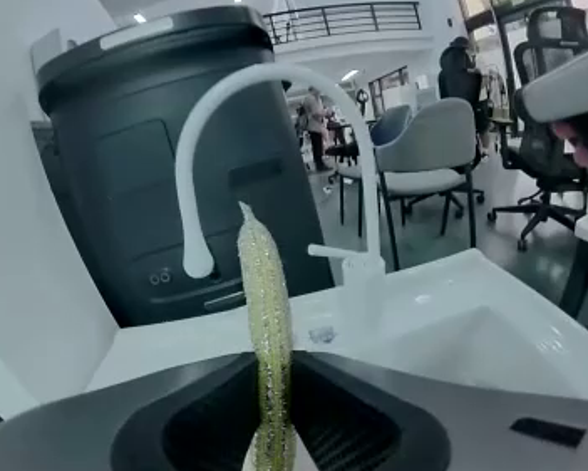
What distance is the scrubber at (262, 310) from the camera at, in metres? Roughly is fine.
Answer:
Its depth is about 0.10 metres.
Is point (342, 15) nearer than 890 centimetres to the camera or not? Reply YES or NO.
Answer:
YES.
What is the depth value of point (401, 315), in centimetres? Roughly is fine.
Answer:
It's roughly 36 centimetres from the lens.
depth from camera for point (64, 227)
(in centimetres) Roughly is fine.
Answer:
That's 35 centimetres.
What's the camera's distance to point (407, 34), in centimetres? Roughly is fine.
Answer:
Point (407, 34) sits about 479 centimetres away.
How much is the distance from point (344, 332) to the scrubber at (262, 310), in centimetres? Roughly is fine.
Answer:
approx 30 centimetres
